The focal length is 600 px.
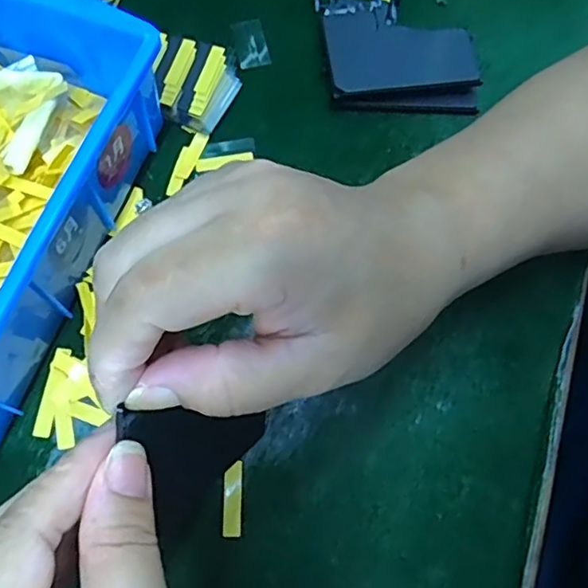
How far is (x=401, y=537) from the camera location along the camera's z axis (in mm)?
245

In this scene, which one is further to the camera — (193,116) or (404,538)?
(193,116)

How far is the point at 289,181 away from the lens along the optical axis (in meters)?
0.156

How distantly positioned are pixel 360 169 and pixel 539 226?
0.121m

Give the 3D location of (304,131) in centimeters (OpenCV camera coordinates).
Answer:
(0.5, -8.6, 31.6)

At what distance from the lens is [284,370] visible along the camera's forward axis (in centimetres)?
16.3

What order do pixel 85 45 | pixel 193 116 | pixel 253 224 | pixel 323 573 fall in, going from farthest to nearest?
pixel 193 116, pixel 85 45, pixel 323 573, pixel 253 224

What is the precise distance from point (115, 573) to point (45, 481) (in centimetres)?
3.0

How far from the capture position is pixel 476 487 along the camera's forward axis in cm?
25.2

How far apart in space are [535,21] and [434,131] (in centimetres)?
10.4

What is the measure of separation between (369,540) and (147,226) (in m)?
0.164

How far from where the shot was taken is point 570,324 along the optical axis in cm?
28.0

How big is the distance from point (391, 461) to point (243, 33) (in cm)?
24.6

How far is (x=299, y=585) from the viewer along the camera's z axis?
0.238 meters

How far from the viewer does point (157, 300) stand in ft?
0.463

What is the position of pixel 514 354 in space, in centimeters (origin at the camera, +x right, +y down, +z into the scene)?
(10.0, 2.7, 27.5)

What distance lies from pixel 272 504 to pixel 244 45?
245 millimetres

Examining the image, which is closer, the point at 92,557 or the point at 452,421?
the point at 92,557

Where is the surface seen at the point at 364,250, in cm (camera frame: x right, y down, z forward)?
(1.8, -1.1, 15.6)

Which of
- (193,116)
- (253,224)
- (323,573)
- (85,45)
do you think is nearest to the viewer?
(253,224)

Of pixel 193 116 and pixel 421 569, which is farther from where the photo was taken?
pixel 193 116

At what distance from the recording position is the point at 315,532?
246 millimetres

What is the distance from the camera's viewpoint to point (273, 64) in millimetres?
331
